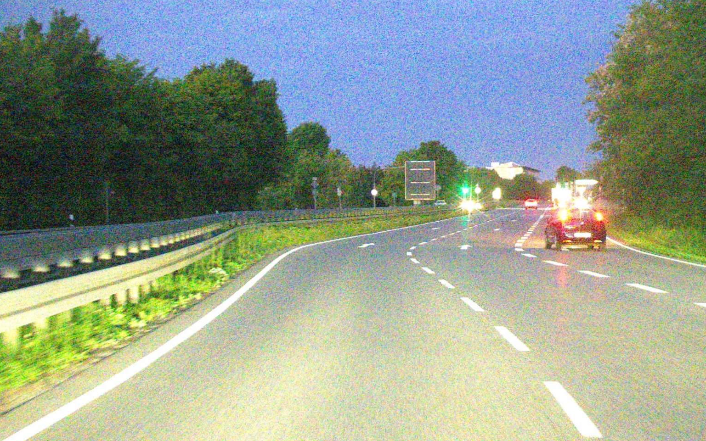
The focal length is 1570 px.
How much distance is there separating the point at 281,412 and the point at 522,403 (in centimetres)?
203

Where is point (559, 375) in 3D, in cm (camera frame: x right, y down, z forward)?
(190, 142, 1449)

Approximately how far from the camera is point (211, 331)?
18.4 meters

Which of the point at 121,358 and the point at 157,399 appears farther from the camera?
the point at 121,358

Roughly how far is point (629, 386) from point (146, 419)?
4.69m

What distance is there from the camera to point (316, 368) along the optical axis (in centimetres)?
1453

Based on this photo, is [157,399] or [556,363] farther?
[556,363]

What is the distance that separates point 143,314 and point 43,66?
169 feet

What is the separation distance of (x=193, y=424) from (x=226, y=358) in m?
4.41

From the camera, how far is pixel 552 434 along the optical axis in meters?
10.7

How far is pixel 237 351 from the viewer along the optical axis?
15.9m

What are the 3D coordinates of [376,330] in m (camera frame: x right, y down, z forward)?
(0.29, 1.33, 19.15)

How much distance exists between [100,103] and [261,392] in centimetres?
6706

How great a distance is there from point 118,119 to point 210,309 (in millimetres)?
56992

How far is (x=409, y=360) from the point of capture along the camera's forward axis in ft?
51.0

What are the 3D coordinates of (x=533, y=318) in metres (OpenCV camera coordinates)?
(2.46, 1.33, 21.53)

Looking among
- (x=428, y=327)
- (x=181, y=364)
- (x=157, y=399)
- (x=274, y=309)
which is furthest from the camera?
(x=274, y=309)

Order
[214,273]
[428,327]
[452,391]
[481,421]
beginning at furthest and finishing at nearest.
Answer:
[214,273]
[428,327]
[452,391]
[481,421]

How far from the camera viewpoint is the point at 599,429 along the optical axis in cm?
1103

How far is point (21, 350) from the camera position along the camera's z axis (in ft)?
47.1

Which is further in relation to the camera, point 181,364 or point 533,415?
point 181,364

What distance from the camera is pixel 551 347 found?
57.1ft

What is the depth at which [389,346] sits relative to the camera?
17.1 meters
